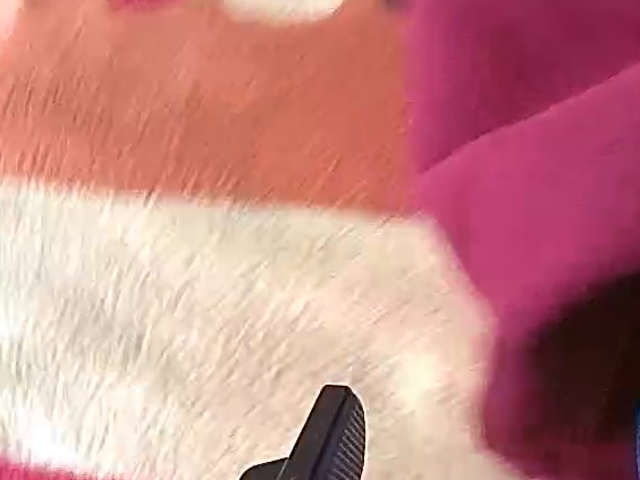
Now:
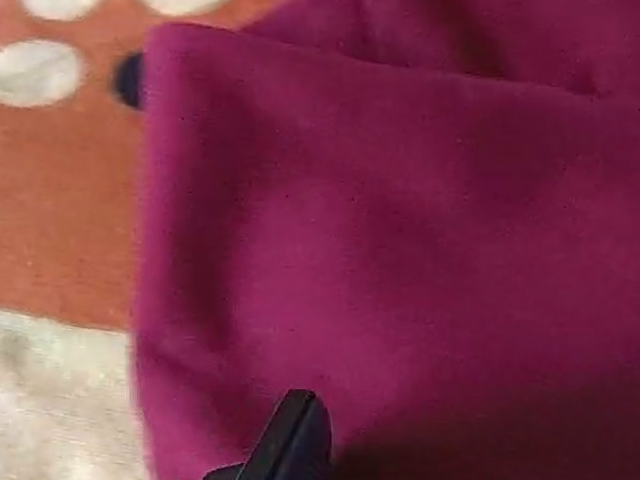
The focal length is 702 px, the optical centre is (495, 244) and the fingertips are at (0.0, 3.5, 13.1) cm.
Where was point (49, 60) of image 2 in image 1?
out of view
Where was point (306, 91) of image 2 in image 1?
out of view
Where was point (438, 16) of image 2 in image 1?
out of view
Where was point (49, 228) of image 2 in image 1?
[338, 128]
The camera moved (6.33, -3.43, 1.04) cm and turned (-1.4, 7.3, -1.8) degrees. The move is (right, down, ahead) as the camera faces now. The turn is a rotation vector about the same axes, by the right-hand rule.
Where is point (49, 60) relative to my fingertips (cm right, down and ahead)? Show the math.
Same point in image 1: out of view, so can't triangulate
Depth by eye ≈ 19.8 cm
Right of the camera ≈ -15.2 cm
Down from the camera ≈ -6.3 cm
From the fingertips = (right, down, depth) - fingertips = (-15.2, -6.3, 19.8) - (0.0, 3.5, 13.1) = (-15.2, -9.8, 6.7) cm
Would the fingertips close on that exact spot? no
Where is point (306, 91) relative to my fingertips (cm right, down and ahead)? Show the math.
Same point in image 1: out of view, so can't triangulate
Depth by eye ≈ 16.7 cm
Right of the camera ≈ -4.7 cm
Down from the camera ≈ -3.8 cm
From the fingertips = (right, down, depth) - fingertips = (-4.7, -3.8, 16.7) - (0.0, 3.5, 13.1) = (-4.7, -7.3, 3.6) cm
Would the fingertips close on that exact spot? no
